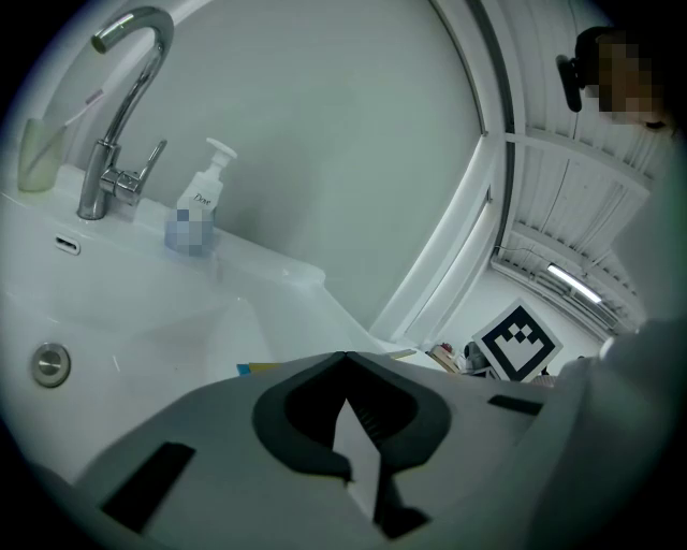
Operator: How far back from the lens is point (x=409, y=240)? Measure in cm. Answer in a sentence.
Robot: The camera sees point (x=409, y=240) at a depth of 91.4 cm.
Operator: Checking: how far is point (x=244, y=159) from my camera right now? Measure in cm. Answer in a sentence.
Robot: Looking through the camera, point (x=244, y=159) is about 32.2 cm away.
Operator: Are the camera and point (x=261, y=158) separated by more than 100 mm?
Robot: yes
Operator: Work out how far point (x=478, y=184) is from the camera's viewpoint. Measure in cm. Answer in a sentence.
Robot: Point (x=478, y=184) has a depth from the camera of 91.2 cm.
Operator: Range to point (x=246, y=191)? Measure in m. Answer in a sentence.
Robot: From where the picture was taken, point (x=246, y=191) is about 0.365 m away.
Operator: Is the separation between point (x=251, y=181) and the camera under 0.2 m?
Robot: no
